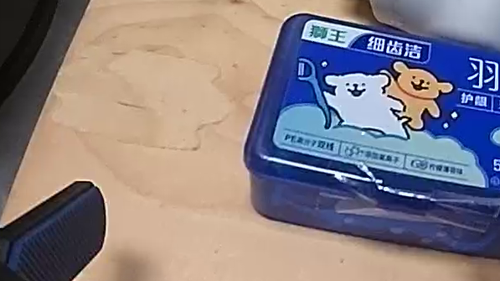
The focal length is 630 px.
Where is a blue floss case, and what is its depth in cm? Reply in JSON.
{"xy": [378, 132], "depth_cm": 15.7}
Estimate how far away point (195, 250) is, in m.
0.165
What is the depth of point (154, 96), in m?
0.197
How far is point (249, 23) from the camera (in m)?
0.218
